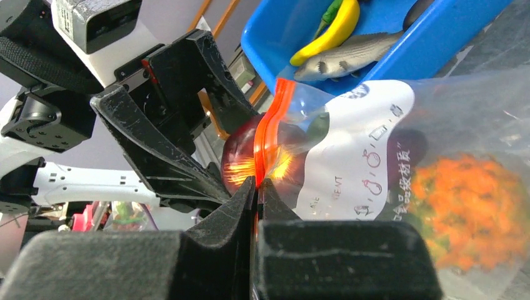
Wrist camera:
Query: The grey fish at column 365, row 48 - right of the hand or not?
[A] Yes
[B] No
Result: A
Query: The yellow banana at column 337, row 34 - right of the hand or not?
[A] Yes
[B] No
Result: A
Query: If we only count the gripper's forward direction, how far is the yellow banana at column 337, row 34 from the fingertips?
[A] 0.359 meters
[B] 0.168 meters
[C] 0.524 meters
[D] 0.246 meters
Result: A
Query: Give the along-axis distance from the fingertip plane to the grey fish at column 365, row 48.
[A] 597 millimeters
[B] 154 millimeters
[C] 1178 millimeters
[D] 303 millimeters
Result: D
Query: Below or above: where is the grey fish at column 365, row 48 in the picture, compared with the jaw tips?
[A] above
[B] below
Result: A
